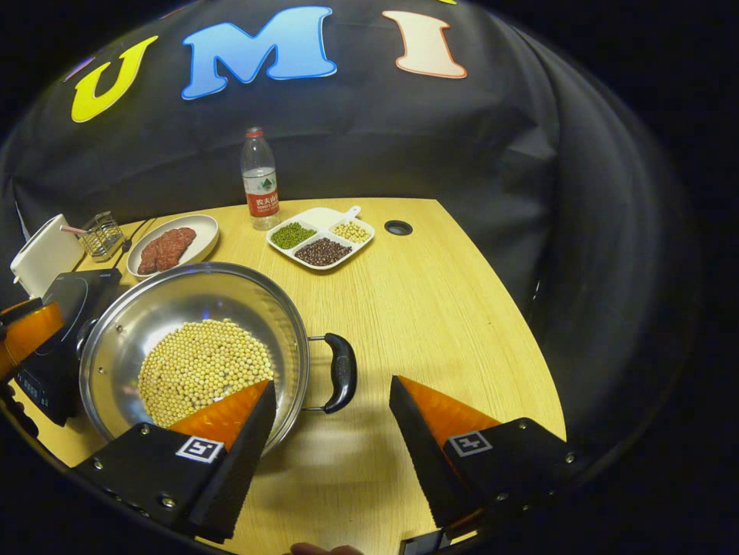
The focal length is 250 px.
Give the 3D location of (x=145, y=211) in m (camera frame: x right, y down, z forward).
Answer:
(-0.612, -0.223, 0.457)

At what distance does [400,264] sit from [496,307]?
16.9 centimetres

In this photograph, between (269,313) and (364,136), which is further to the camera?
(364,136)

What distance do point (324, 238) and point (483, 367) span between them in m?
0.33

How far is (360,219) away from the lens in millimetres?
494

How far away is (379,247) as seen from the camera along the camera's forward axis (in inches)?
16.59

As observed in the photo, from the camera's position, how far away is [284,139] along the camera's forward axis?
1.421 feet

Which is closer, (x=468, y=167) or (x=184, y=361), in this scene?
(x=184, y=361)

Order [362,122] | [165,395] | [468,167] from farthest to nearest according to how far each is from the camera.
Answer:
[468,167]
[362,122]
[165,395]

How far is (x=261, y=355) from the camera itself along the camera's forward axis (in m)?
0.25

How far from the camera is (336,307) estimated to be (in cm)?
31.7

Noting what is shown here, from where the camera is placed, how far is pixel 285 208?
517mm

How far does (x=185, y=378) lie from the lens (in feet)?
0.67

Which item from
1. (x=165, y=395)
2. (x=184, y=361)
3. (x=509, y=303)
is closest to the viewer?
(x=165, y=395)

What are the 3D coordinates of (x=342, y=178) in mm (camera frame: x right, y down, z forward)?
(-55, -260, 530)

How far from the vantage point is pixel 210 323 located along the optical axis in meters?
0.27

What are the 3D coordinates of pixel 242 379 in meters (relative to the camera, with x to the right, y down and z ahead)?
(-0.134, 0.128, 0.222)

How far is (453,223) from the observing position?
51.4 cm

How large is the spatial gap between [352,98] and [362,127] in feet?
0.27

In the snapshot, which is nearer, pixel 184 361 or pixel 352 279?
pixel 184 361

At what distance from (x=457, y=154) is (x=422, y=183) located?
12.7 cm

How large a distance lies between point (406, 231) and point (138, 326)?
0.48m

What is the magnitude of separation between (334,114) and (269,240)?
0.33 m
